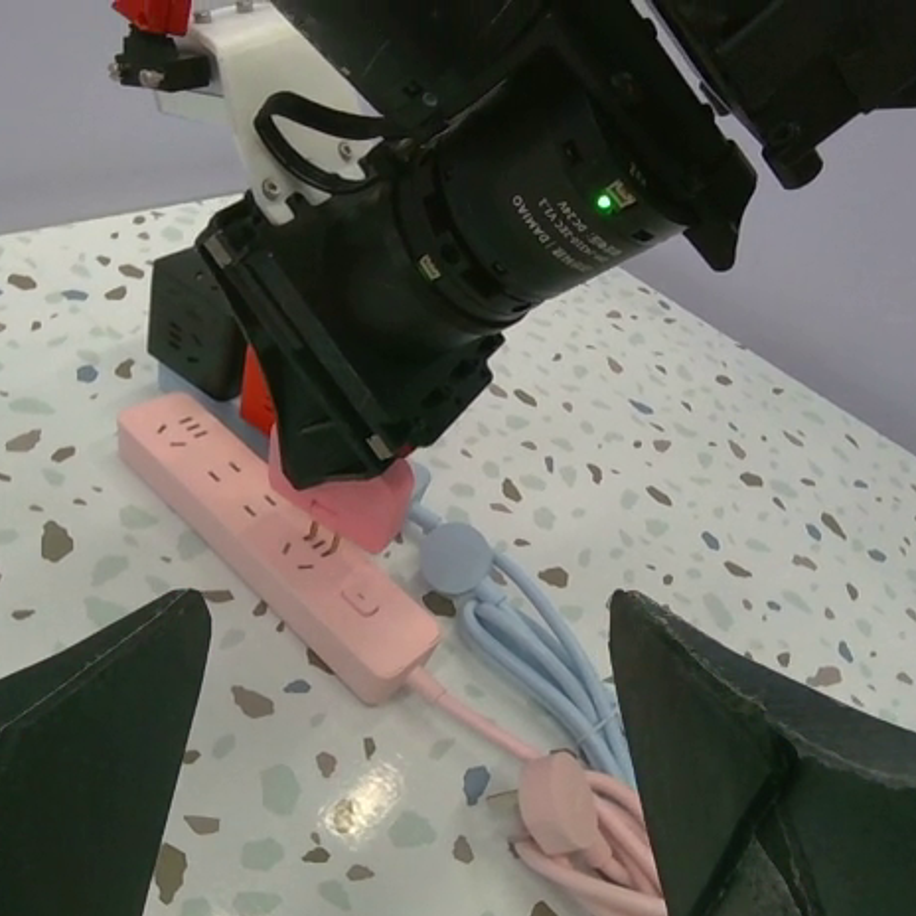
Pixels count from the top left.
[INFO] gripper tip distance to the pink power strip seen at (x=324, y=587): 21.0 centimeters
